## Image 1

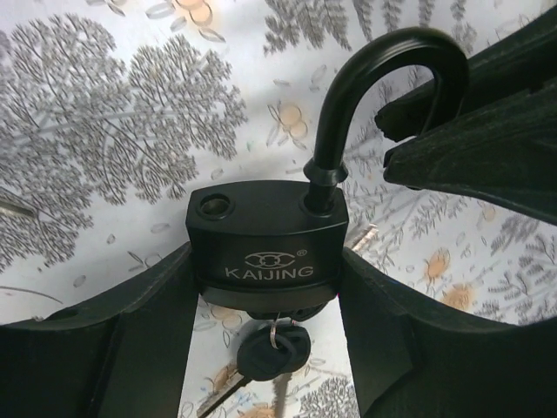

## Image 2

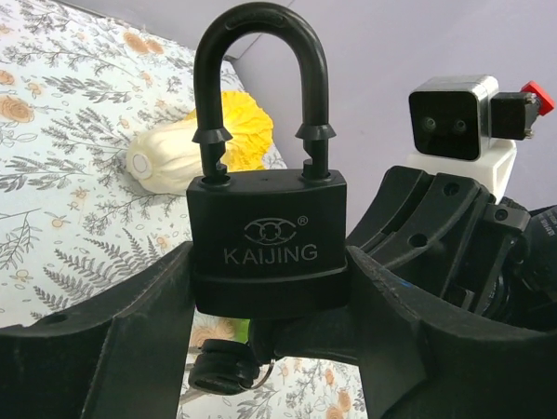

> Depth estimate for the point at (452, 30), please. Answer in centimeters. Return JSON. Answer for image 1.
{"answer_cm": 16.7}
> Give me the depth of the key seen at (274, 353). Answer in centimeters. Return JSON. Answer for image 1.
{"answer_cm": 16.9}
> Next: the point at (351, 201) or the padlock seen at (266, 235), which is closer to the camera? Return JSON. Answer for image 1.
{"answer": "padlock seen at (266, 235)"}
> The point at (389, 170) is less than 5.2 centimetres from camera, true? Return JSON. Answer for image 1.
{"answer": false}
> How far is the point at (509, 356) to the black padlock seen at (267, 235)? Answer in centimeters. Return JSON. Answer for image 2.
{"answer_cm": 8.0}
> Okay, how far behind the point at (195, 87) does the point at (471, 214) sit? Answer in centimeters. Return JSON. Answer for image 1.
{"answer_cm": 7.5}
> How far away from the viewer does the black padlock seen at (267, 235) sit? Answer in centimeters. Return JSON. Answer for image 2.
{"answer_cm": 11.8}
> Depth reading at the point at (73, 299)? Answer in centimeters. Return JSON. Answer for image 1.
{"answer_cm": 13.9}
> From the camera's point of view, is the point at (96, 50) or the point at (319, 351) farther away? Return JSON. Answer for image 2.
{"answer": "point at (96, 50)"}
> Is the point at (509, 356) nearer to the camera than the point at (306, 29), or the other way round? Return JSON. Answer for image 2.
{"answer": "point at (509, 356)"}
